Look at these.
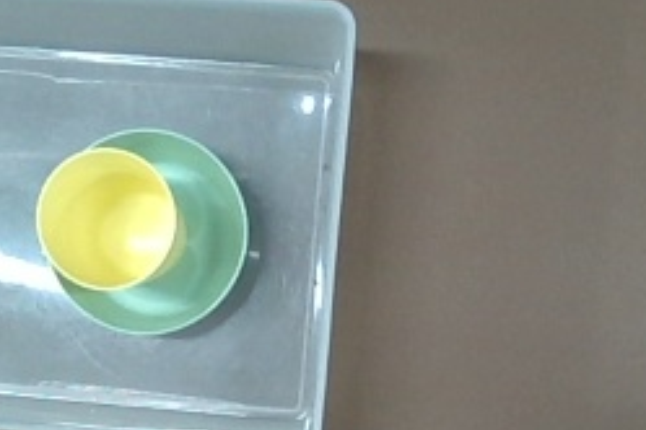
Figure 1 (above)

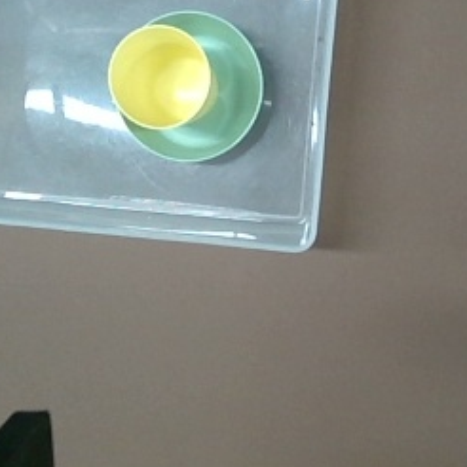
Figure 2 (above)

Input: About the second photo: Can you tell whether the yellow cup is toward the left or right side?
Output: left
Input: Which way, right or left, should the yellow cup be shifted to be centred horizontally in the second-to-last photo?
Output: right
